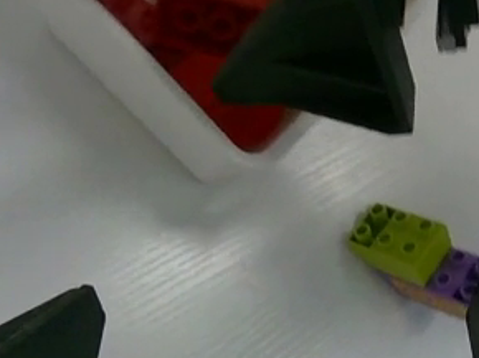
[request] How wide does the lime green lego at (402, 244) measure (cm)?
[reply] Close to 3.5 centimetres.
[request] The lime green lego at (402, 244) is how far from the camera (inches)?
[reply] Estimated at 13.6 inches.
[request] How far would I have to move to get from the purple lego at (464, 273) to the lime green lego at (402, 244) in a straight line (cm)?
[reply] It comes to 3.8 centimetres.
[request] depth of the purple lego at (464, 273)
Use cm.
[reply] Approximately 34.9 centimetres.
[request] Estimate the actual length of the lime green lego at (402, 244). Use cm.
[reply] It's about 5.2 centimetres long.
